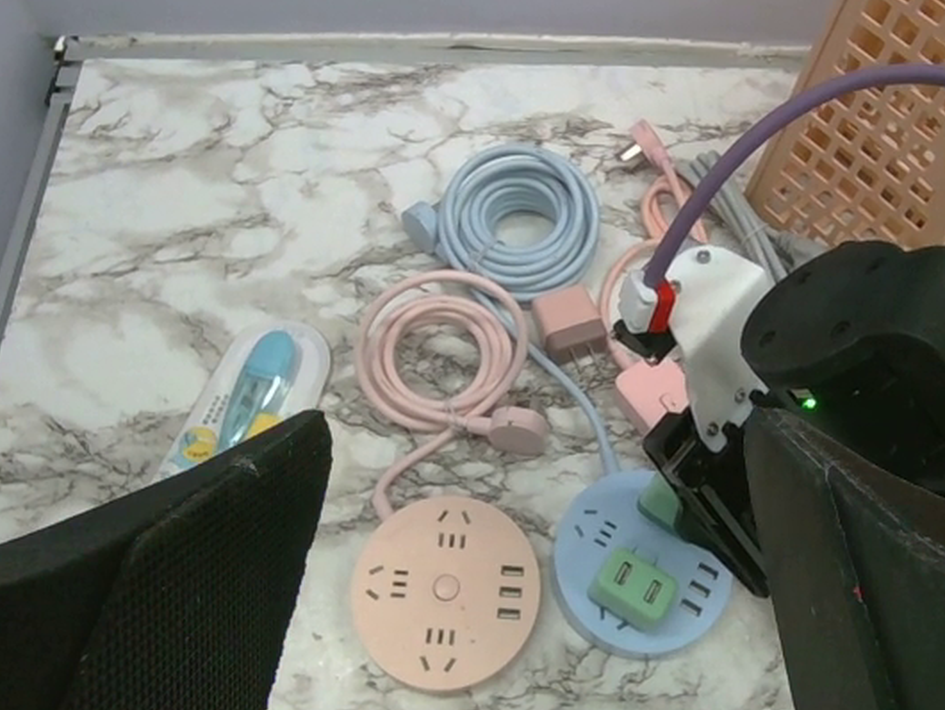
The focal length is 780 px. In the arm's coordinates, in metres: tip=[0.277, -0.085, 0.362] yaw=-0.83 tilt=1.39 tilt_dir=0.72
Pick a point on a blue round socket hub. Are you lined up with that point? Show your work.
Blue round socket hub: pixel (603, 525)
Going straight down, the gripper lands at: (501, 646)
Offset right in the image ≈ 0.059 m
Offset up in the image ≈ 0.069 m
Image right, in the arm's axes = (cos(yaw), sin(yaw)) = (cos(-0.83), sin(-0.83)) = (0.675, -0.738)
Image up, in the arm's axes = (-sin(yaw), cos(yaw)) = (0.738, 0.675)
Move = offset right · image right + offset up · image up = 0.059 · (0.675, -0.738) + 0.069 · (0.738, 0.675) = (0.091, 0.003) m
New position = tip + move = (0.277, -0.085) + (0.091, 0.003) = (0.368, -0.082) m
Distance to move = √(0.091² + 0.003²) = 0.091 m
Lined up (within 0.02 m)? 0.091 ≥ 0.02, so no
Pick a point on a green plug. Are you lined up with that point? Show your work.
Green plug: pixel (633, 587)
Going straight down, the gripper lands at: (501, 646)
Offset right in the image ≈ 0.069 m
Offset up in the image ≈ 0.025 m
Image right, in the arm's axes = (cos(yaw), sin(yaw)) = (cos(-0.83), sin(-0.83)) = (0.675, -0.738)
Image up, in the arm's axes = (-sin(yaw), cos(yaw)) = (0.738, 0.675)
Move = offset right · image right + offset up · image up = 0.069 · (0.675, -0.738) + 0.025 · (0.738, 0.675) = (0.065, -0.034) m
New position = tip + move = (0.277, -0.085) + (0.065, -0.034) = (0.342, -0.119) m
Distance to move = √(0.065² + (-0.034)²) = 0.073 m
Lined up (within 0.02 m)? 0.073 ≥ 0.02, so no
